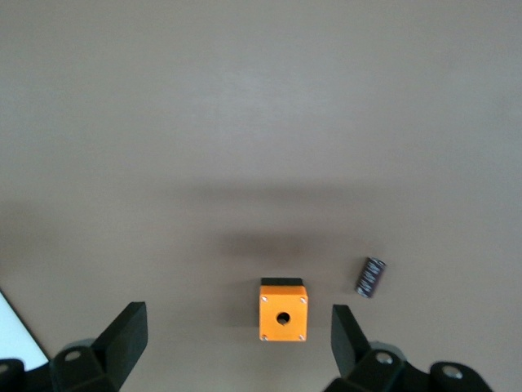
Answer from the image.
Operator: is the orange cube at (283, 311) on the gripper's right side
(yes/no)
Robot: yes
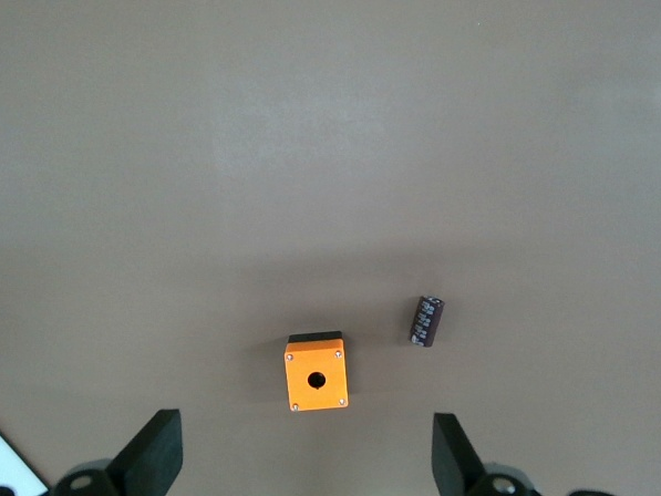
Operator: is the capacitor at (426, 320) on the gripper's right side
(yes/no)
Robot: yes
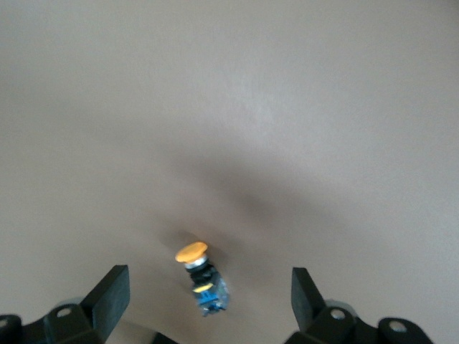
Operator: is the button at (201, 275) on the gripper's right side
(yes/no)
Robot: no
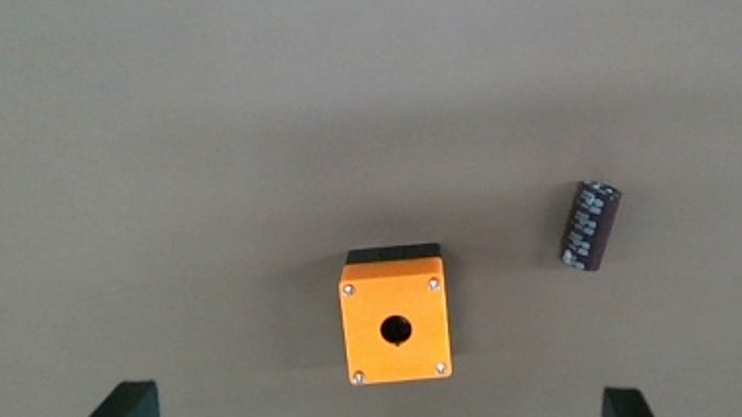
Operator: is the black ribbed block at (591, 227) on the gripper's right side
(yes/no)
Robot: yes
